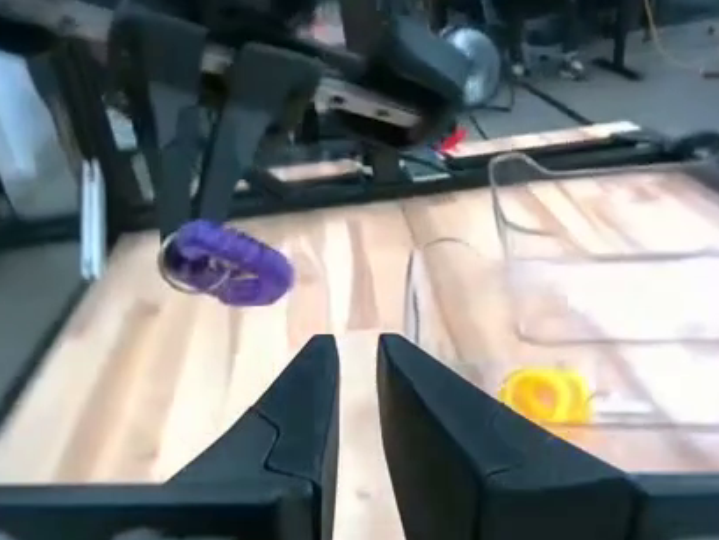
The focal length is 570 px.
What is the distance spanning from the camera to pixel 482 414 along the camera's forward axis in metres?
0.076

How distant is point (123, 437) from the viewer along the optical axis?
1.392 feet

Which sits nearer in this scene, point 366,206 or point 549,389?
point 549,389

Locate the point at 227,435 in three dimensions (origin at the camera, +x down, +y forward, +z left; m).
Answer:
(0.020, 0.067, 0.016)

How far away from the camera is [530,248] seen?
0.613 meters

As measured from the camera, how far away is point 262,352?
0.500m

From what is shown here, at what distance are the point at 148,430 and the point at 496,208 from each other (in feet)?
1.537

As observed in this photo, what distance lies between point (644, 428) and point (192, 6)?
0.370 metres

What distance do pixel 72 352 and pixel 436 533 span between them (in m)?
0.534

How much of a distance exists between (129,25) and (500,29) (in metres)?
4.681

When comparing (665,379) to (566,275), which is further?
(566,275)

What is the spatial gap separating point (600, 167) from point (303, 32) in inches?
26.05

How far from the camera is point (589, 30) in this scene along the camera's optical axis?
185.81 inches

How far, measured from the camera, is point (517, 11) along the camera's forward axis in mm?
4350

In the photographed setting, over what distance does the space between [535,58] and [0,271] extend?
13.385ft

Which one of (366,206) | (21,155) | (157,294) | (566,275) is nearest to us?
(566,275)

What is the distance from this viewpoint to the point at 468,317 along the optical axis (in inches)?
20.48

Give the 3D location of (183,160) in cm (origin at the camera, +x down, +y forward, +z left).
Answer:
(-3.5, 18.1, 5.7)

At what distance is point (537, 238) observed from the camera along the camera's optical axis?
0.631 meters

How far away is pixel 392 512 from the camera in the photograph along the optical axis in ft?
1.148

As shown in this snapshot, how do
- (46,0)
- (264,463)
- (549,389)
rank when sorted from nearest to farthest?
(264,463) < (46,0) < (549,389)

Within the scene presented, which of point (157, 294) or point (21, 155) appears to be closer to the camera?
point (157, 294)

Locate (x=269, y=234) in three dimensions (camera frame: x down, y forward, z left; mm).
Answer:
(-44, 709, 113)
